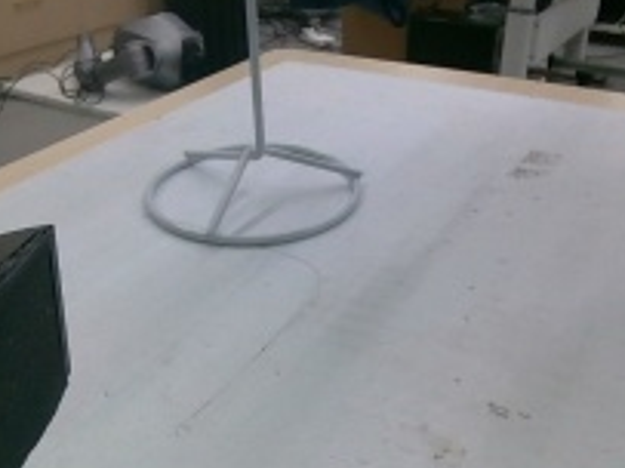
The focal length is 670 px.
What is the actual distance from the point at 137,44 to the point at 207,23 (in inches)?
10.65

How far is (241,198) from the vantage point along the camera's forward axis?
1.379 ft

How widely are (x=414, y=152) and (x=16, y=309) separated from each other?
0.423m

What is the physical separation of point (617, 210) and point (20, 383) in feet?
1.284

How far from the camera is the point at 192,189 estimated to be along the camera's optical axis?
0.433 meters

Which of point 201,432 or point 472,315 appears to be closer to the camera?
point 201,432

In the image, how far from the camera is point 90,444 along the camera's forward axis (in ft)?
0.818

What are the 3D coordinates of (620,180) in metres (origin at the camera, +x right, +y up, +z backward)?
(0.199, 0.035, -0.437)

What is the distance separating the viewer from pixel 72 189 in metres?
0.436

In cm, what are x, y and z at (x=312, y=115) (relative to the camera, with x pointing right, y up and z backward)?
(0.0, 9.8, -54.9)

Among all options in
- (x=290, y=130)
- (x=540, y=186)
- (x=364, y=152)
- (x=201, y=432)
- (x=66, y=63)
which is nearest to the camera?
(x=201, y=432)

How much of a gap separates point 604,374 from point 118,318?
0.712 ft

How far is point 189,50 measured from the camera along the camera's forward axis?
237.6 centimetres

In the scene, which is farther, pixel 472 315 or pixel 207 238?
pixel 207 238

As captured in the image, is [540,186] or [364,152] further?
[364,152]

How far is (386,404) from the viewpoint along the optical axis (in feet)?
0.871

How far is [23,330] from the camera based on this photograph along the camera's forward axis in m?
0.077

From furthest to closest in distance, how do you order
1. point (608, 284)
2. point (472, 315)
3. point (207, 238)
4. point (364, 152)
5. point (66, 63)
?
point (66, 63), point (364, 152), point (207, 238), point (608, 284), point (472, 315)

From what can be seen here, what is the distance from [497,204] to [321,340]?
0.168 metres

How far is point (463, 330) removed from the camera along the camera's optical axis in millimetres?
306

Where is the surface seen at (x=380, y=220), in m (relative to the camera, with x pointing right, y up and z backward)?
(0.039, 0.008, -0.394)

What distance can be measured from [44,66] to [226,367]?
2.852 metres

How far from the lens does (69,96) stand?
244.1 cm
